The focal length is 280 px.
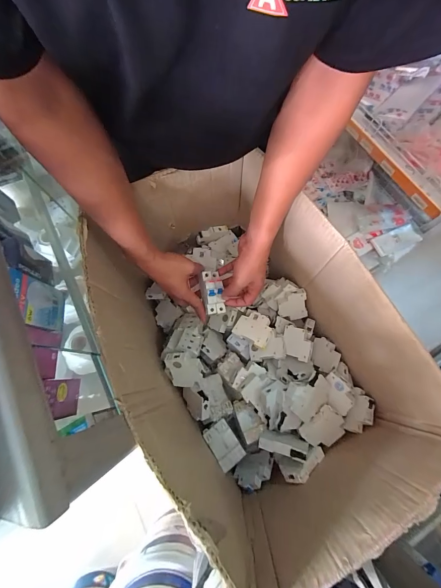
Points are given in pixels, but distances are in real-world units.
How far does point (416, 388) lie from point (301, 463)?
0.801ft

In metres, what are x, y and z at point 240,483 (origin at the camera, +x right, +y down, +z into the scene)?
(0.043, 0.371, 0.621)

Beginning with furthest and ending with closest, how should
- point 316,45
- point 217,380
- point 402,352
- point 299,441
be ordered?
point 217,380, point 299,441, point 402,352, point 316,45

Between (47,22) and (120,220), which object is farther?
(120,220)

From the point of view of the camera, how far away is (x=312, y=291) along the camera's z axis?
23.99 inches

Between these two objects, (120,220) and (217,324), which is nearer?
(120,220)

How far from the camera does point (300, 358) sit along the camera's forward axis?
61.6 cm

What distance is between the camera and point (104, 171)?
34.9 centimetres

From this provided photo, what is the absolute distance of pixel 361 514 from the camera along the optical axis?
14.39 inches

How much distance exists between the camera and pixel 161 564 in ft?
2.772

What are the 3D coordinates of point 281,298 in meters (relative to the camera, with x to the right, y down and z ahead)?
(0.143, 0.004, 0.649)

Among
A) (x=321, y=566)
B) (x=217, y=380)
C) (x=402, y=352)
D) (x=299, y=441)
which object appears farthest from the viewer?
(x=217, y=380)

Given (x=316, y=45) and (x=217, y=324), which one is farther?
(x=217, y=324)

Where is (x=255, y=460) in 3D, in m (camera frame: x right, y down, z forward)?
(0.074, 0.331, 0.620)

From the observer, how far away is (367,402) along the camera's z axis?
55.4cm

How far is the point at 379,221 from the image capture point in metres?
1.208

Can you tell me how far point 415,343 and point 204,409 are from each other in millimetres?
388

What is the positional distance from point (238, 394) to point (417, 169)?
30.91 inches

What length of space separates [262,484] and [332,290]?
1.310 feet

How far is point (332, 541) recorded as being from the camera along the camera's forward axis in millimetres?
352

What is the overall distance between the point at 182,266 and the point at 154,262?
2.17 inches

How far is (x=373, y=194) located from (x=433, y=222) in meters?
0.283

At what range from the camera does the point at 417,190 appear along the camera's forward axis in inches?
30.64
